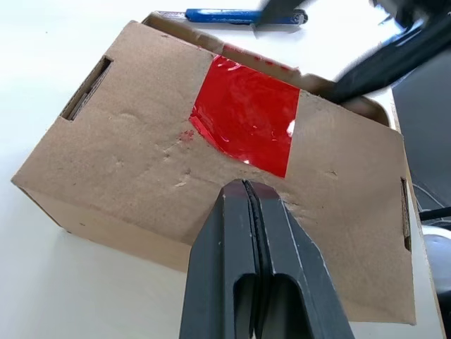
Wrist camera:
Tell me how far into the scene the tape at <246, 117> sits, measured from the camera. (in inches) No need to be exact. 5 in from the camera.
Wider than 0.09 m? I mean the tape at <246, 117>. No
